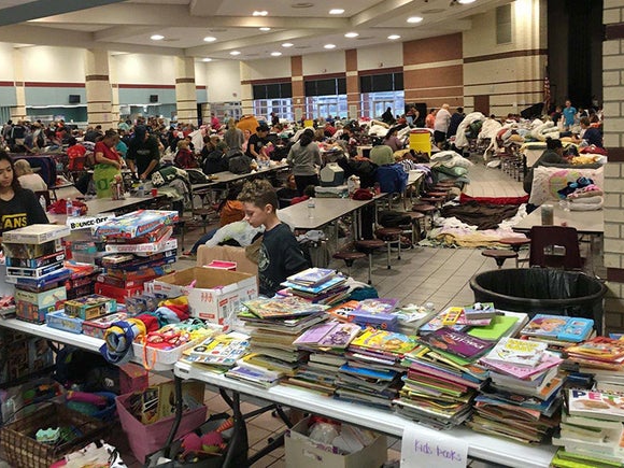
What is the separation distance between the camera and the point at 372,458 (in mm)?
3259

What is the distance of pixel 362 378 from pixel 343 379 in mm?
82

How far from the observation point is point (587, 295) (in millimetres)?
4536

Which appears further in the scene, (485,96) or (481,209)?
(485,96)

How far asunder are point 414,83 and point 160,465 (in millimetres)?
25834

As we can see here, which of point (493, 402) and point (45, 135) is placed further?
point (45, 135)

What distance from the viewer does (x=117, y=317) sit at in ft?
12.2

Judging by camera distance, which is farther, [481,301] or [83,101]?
[83,101]

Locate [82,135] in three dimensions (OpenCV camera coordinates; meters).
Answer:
(-7.89, -3.40, 23.41)

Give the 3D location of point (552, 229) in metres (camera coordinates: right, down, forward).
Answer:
(2.13, -0.04, 6.23)

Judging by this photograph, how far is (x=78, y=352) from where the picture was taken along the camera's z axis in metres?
4.93

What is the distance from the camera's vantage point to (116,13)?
50.0 ft

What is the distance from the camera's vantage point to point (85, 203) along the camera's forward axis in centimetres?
858

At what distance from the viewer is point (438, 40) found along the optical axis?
26193mm

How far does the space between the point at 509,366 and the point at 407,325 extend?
0.66 meters

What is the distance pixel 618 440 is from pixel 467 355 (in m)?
0.54

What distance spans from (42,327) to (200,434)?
43.3 inches

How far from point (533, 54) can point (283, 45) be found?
8836mm

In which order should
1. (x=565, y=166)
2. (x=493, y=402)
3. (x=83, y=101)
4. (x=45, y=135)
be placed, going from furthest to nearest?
(x=83, y=101), (x=45, y=135), (x=565, y=166), (x=493, y=402)

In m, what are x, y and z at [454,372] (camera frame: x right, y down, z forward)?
(0.51, 0.50, 2.52)

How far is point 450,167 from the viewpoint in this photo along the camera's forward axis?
47.3 feet

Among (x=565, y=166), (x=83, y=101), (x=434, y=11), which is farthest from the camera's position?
(x=83, y=101)

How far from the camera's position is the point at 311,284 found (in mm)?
3409
